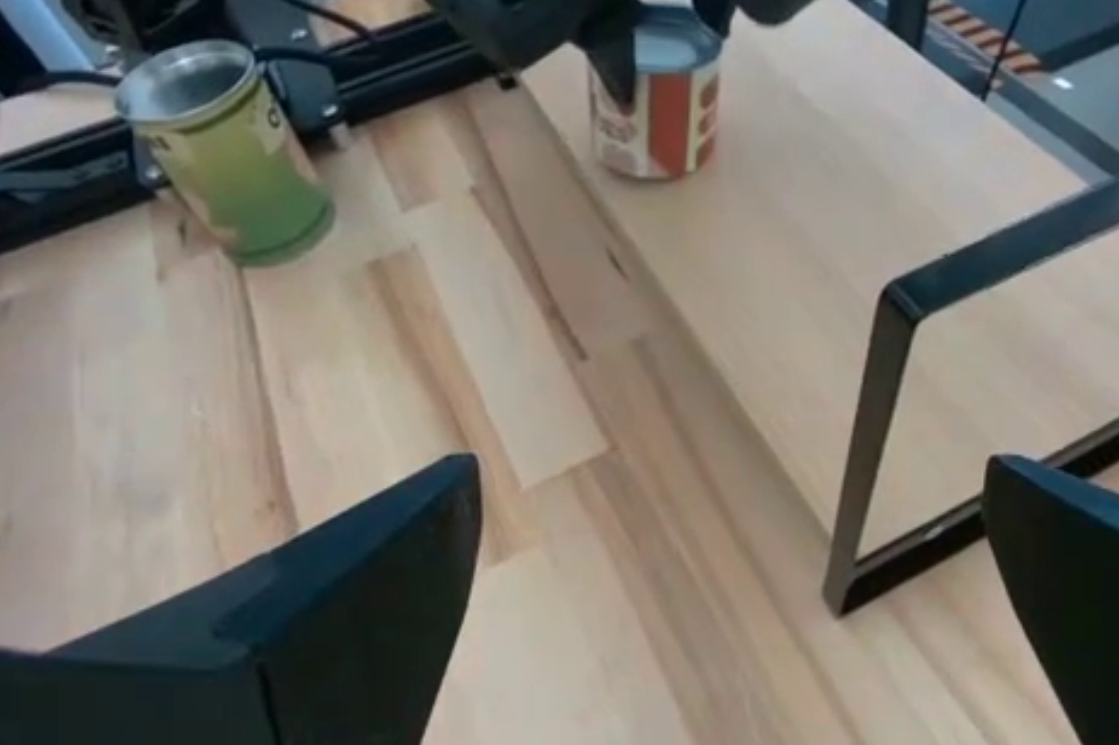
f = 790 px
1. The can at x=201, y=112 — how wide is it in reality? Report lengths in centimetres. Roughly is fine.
6 centimetres
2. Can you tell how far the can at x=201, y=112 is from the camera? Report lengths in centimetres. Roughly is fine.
37 centimetres
